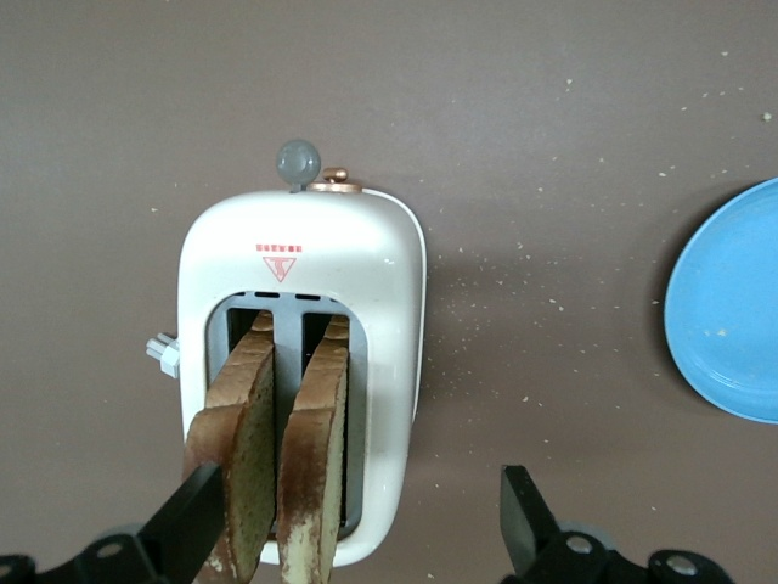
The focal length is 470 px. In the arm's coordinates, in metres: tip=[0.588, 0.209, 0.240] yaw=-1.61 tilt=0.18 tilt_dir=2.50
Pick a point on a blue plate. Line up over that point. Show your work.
Blue plate: at (722, 292)
Going straight down, the gripper lands at: (390, 374)
Offset right in the picture ≈ 0.250 m
Offset up in the picture ≈ 0.011 m
Picture right, in the arm's axes = (cos(yaw), sin(yaw)) = (cos(-1.61), sin(-1.61)) = (-0.039, -0.999)
Picture up, in the arm's axes = (-sin(yaw), cos(yaw)) = (0.999, -0.039)
Move = offset right · picture right + offset up · picture up = 0.250 · (-0.039, -0.999) + 0.011 · (0.999, -0.039) = (0.001, -0.250) m
Target = tip + move = (0.588, 0.209) + (0.001, -0.250) = (0.589, -0.041) m
Length of the move = √(0.001² + (-0.250)²) = 0.250 m
Lined up to begin with (within 0.02 m)? 0.250 ≥ 0.02, so no
